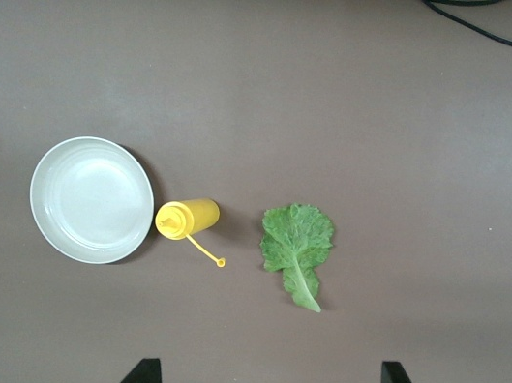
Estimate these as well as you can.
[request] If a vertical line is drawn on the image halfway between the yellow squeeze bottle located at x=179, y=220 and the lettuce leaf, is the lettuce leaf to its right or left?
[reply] right
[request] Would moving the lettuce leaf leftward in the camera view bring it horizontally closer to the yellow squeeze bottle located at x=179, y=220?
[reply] yes
